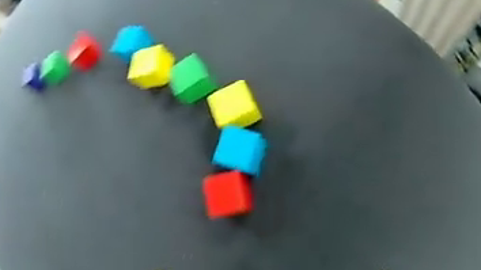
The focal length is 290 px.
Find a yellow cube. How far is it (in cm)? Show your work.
Location: (231, 105)
Endpoints: (214, 116), (253, 98)
Size in pixels = sqrt((253 - 214)**2 + (116 - 98)**2) = 43 px
True size ~ 3.6 cm
Depth = focal length * true size / size in pixels = 290 * 3.6 / 43 = 24.3 cm
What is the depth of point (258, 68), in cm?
25.9
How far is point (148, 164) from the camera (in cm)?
26.9
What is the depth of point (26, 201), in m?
0.31
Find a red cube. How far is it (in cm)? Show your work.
Location: (227, 190)
Endpoints: (205, 197), (250, 190)
Size in pixels = sqrt((250 - 205)**2 + (197 - 190)**2) = 46 px
True size ~ 3.6 cm
Depth = focal length * true size / size in pixels = 290 * 3.6 / 46 = 22.7 cm
